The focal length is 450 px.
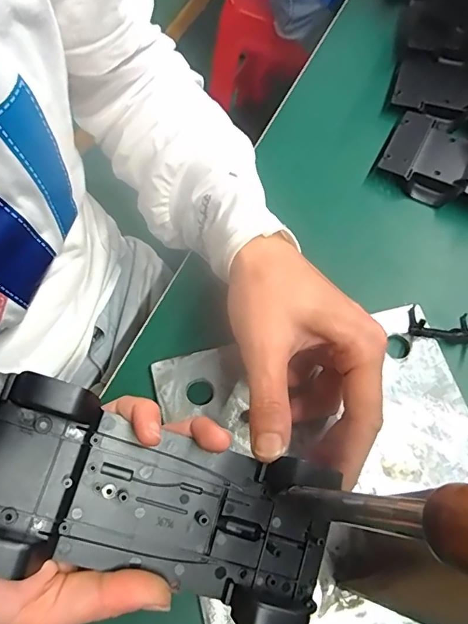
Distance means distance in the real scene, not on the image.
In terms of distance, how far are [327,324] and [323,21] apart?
762 mm

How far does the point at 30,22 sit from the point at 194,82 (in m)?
0.153

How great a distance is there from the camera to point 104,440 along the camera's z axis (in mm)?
198

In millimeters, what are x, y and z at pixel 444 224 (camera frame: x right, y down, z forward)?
(166, -67, 376)

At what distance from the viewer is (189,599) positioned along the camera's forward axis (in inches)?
21.39

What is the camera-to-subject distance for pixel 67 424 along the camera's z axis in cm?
19.1

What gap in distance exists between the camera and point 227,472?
21.5cm

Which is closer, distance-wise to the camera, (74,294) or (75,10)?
(75,10)

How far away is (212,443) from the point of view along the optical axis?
0.657ft

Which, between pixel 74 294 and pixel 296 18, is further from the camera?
pixel 296 18

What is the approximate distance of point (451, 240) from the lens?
37.1 cm

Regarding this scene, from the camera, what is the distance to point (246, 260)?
25.4cm

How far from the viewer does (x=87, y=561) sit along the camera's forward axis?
0.186 meters

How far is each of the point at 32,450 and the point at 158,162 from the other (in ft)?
0.686

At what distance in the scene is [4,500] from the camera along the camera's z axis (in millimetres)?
175

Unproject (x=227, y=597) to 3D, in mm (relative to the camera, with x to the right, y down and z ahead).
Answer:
(-3, 135, 199)

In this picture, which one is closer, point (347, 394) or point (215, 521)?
point (215, 521)

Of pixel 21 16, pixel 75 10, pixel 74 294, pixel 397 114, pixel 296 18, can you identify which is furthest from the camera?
pixel 296 18

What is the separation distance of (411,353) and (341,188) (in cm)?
16.3

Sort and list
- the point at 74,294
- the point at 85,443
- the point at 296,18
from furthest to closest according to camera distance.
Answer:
the point at 296,18
the point at 74,294
the point at 85,443

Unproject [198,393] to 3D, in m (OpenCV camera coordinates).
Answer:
(-0.024, 0.055, 0.289)

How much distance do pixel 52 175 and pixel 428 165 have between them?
29.1cm

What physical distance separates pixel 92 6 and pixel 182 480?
276 mm
